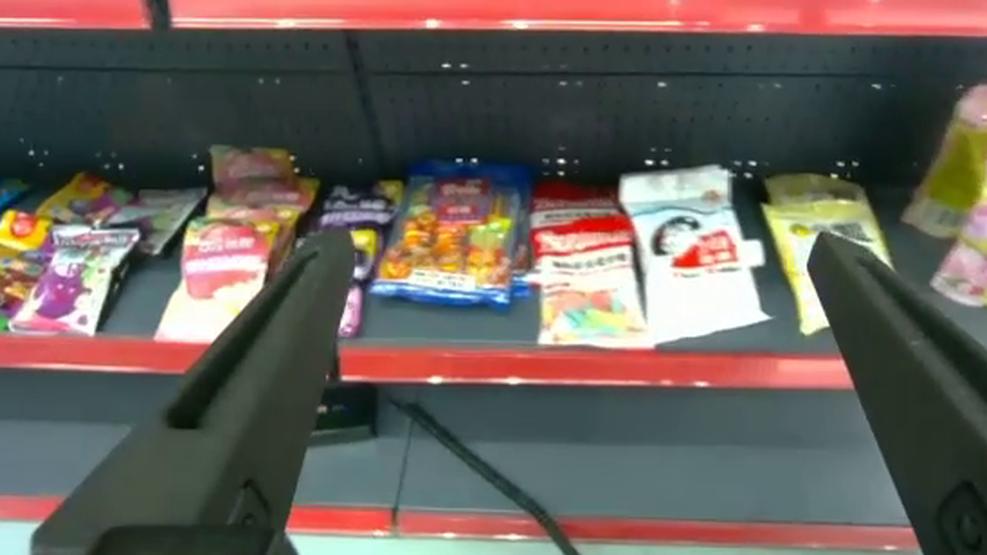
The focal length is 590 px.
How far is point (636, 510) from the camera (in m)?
0.91
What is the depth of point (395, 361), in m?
0.65
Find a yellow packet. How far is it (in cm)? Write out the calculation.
Location: (791, 188)
Endpoints: (766, 189), (861, 187)
Size in pixels = √((861 - 766)² + (189 - 187)²) = 95 px
Physical size ≈ 13.1 cm
Depth = focal length · physical size / size in pixels = 590 · 13.1 / 95 = 81.4 cm
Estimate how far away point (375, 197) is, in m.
0.78
